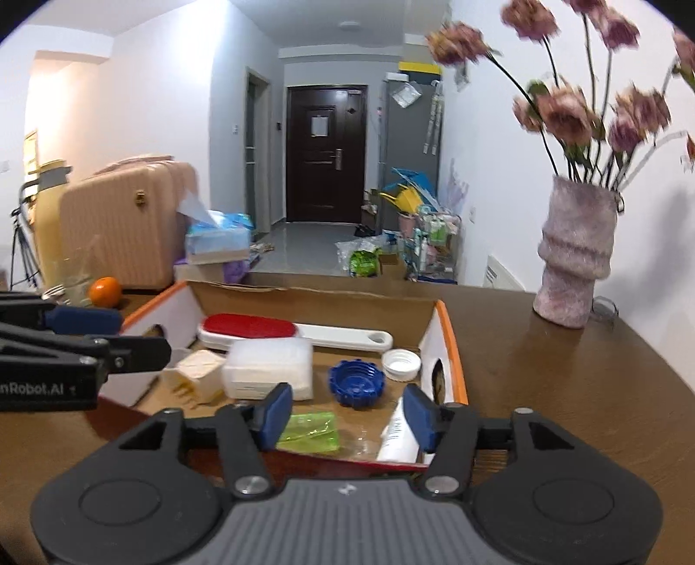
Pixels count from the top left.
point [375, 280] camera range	599 millimeters
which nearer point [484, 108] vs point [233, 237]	point [233, 237]
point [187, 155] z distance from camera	2299 millimeters
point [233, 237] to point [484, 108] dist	1627 millimeters
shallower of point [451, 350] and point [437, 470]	point [437, 470]
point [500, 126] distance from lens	1206 millimeters
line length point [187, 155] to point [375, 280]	2585 millimeters
